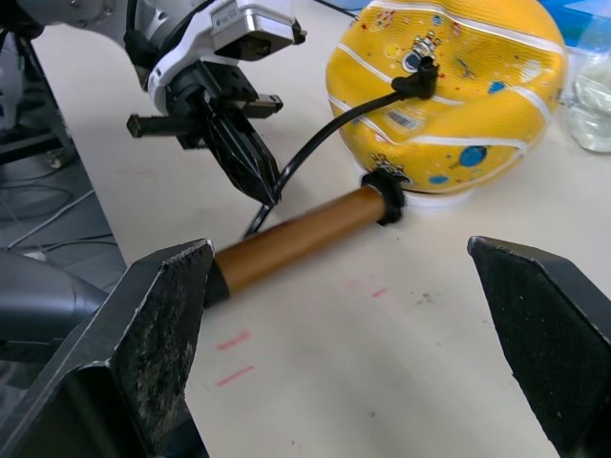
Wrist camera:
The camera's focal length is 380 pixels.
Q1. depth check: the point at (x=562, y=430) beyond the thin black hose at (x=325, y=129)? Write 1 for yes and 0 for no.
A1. 0

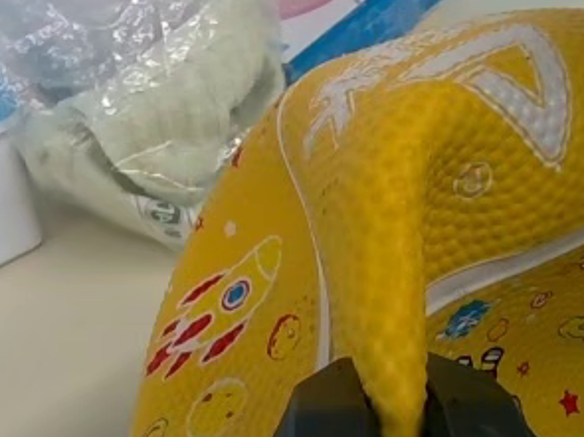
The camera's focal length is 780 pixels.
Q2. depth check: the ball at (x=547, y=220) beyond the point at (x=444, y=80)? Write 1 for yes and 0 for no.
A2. 1

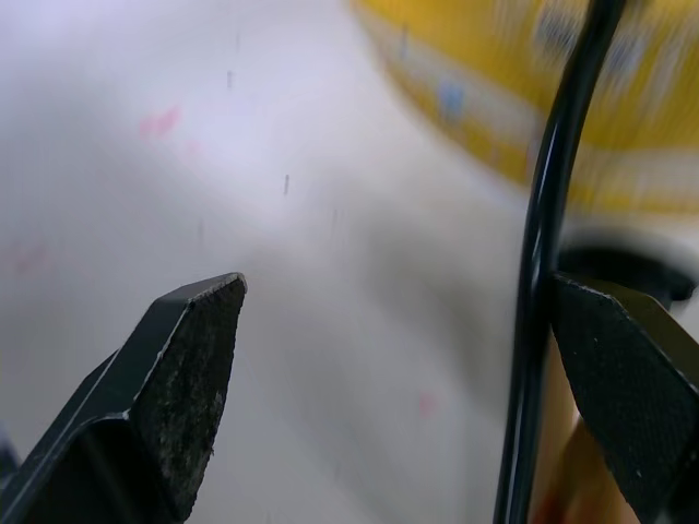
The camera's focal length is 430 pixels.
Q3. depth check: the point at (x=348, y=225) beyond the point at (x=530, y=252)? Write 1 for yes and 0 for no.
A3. 1

